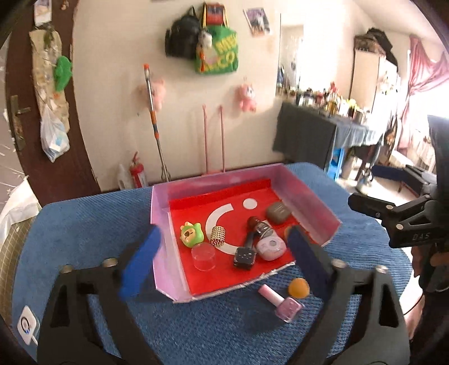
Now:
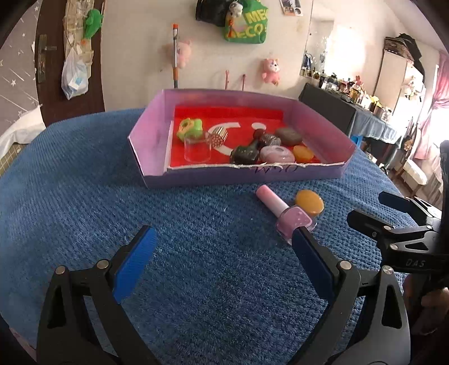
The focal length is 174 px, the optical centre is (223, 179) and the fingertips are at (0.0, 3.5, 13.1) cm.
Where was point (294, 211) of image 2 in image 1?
[287, 302]
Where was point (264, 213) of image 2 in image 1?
[265, 304]
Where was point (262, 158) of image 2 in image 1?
[259, 255]
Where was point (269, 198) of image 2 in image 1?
[269, 295]
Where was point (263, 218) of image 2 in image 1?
[265, 309]
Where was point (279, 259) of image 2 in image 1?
[279, 333]
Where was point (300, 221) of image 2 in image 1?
[292, 308]
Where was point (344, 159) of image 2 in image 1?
[330, 235]
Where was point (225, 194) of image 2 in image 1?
[235, 296]
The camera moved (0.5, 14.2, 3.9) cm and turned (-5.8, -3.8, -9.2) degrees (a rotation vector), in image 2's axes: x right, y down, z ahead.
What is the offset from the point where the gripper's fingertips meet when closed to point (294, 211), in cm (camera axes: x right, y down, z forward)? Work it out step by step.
In image 1: (287, 302)
Lens distortion: too large to triangulate
Depth ~ 16.7 cm
Right of the camera ~ 7.4 cm
Down from the camera ~ 3.3 cm
From the fingertips = (right, down, depth) - fingertips = (7.4, 3.3, 16.7) - (0.0, 3.5, 13.1) = (7.4, -0.2, 3.6) cm
Between the fingers? no
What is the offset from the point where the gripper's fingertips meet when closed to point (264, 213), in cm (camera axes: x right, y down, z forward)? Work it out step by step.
In image 1: (265, 304)
Lens distortion: too large to triangulate
Depth ~ 18.6 cm
Right of the camera ~ 4.5 cm
Down from the camera ~ 3.8 cm
From the fingertips = (right, down, depth) - fingertips = (4.5, 3.8, 18.6) - (0.0, 3.5, 13.1) = (4.5, 0.3, 5.5) cm
Between the fingers? no
